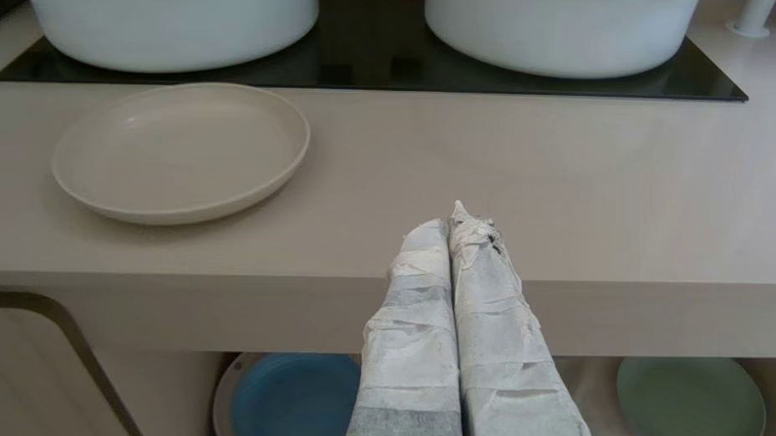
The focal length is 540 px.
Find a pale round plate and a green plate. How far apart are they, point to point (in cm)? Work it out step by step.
Pale round plate: pixel (188, 149), depth ≈ 45.2 cm
Green plate: pixel (692, 404), depth ≈ 73.8 cm
Difference in the image plane ≈ 64.9 cm
Depth difference = 73.8 - 45.2 = 28.6 cm
Straight-line distance = sqrt(difference in the image plane^2 + depth difference^2) = sqrt(64.9^2 + 28.6^2) = 70.9 cm
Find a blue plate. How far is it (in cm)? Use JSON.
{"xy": [296, 392], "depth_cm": 74.9}
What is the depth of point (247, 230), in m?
0.38
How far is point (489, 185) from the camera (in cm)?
43.1
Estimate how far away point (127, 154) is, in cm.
44.6
